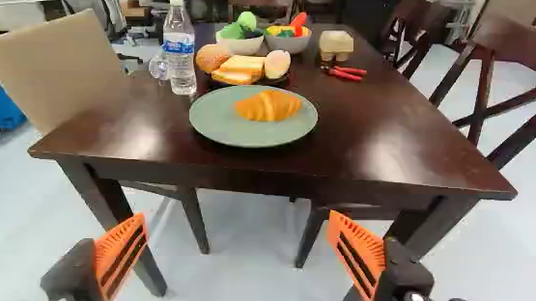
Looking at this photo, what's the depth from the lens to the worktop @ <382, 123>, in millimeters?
around 452 millimeters
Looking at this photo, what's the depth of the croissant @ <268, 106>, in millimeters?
around 442 millimeters
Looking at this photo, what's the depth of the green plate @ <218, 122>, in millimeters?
around 449 millimeters
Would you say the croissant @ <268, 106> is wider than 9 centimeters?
no
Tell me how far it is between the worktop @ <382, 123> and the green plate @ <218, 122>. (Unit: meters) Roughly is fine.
around 0.32 meters
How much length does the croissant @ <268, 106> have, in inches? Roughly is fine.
around 5 inches
